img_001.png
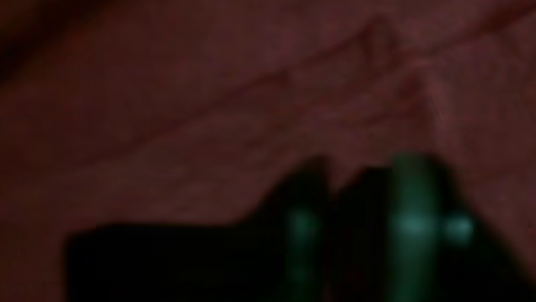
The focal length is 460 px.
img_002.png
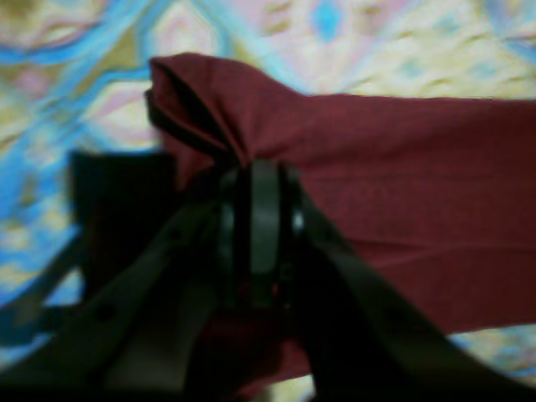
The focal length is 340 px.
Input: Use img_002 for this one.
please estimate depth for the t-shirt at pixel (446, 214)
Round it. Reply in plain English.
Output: I'd say 17 centimeters.
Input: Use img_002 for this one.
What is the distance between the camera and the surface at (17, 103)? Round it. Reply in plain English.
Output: Approximately 13 centimeters.
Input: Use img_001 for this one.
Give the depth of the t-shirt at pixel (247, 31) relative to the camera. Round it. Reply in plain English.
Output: Roughly 15 centimeters.
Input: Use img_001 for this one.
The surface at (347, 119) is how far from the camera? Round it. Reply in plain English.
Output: It's 15 centimeters away.
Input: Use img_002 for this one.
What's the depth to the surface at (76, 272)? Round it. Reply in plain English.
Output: That's 14 centimeters.
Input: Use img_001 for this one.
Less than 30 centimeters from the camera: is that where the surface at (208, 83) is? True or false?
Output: True
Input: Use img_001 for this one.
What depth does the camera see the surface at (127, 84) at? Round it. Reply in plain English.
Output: Roughly 14 centimeters from the viewpoint.
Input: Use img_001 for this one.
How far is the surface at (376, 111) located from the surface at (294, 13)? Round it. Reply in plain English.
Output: I'd say 4 centimeters.
